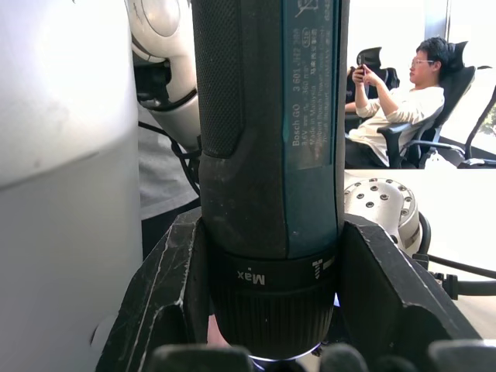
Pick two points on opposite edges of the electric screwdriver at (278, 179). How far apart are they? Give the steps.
Actual span ≈ 3.5 cm
Opposite edges: (200, 179), (342, 179)
Span in the image = 342 − 200 = 142 px
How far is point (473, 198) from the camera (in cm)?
44.3
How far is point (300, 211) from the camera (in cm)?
6.9
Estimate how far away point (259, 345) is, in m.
0.084
